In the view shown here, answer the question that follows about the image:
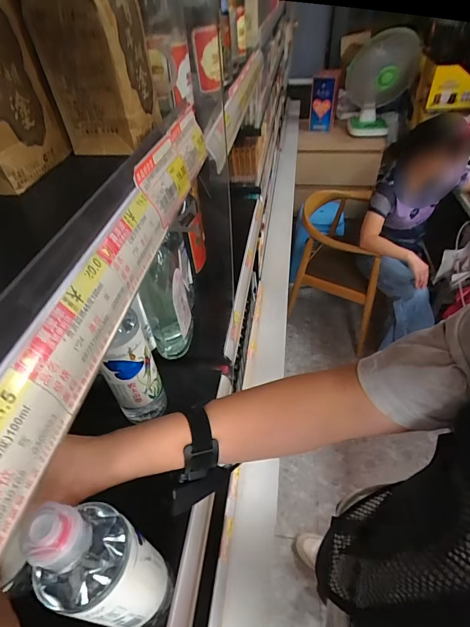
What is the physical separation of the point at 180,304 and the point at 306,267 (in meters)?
1.235

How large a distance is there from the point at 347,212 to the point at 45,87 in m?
1.771

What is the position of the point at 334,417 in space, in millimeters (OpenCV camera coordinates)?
(112, 116, 389)

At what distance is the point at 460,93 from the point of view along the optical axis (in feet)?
4.822

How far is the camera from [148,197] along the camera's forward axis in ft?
0.683

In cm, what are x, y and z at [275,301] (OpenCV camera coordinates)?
(12.4, -3.6, 105.9)

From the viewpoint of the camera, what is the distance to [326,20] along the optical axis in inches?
67.64

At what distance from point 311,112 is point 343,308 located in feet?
3.316

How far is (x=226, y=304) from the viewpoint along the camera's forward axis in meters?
0.761

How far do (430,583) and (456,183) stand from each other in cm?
150.2

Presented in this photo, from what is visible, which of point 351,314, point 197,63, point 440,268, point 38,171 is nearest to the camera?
point 38,171

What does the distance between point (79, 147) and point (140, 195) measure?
4.40 inches

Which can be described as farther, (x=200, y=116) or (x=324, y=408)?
(x=200, y=116)

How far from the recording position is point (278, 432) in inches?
14.88

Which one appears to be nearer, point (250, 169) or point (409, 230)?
point (250, 169)

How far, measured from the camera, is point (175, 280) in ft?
1.722

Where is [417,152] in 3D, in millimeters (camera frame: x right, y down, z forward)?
(653, -576, 1245)

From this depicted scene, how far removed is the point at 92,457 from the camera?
0.997 ft

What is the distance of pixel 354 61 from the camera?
1.488 meters

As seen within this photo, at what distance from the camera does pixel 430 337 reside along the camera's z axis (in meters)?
0.343

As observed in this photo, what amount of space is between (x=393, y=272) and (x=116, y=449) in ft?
4.549

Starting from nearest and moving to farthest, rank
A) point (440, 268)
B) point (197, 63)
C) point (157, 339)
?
point (197, 63), point (157, 339), point (440, 268)

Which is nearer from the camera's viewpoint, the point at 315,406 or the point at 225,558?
the point at 315,406
